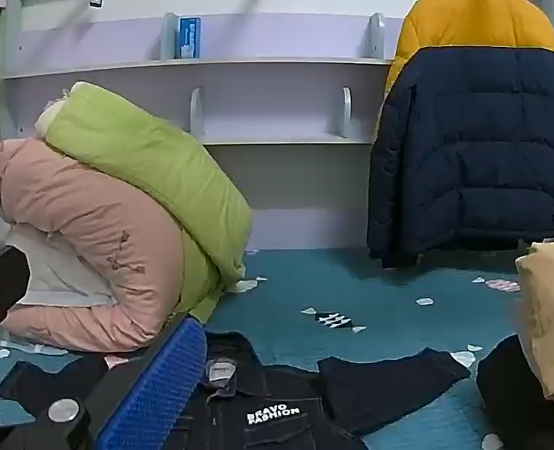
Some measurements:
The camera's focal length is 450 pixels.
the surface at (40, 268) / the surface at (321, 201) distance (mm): 920
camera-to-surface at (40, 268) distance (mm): 958
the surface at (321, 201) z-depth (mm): 1509
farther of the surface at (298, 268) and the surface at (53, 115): surface at (298, 268)
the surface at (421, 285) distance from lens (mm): 1230
